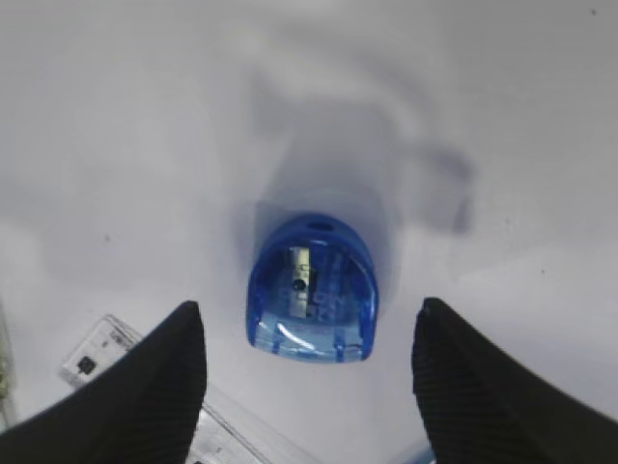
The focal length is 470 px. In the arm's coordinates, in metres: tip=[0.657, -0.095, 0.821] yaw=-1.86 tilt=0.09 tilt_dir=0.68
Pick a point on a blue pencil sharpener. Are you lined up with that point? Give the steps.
Blue pencil sharpener: at (312, 290)
Spot straight below the gripper: (308, 293)
Error right in the picture ≈ 0.002 m
Error up in the picture ≈ 0.001 m
Picture right, in the arm's axes = (cos(yaw), sin(yaw)) = (cos(-1.86), sin(-1.86)) = (-0.285, -0.958)
Picture up, in the arm's axes = (-sin(yaw), cos(yaw)) = (0.958, -0.285)
Move = error right × picture right + error up × picture up = 0.002 × (-0.285, -0.958) + 0.001 × (0.958, -0.285) = (0.000, -0.002) m
Goal = tip + move = (0.657, -0.095) + (0.000, -0.002) = (0.657, -0.097) m
Distance to move = √(0.000² + (-0.002)²) = 0.002 m
Lined up (within 0.02 m)? 0.002 < 0.02, so yes
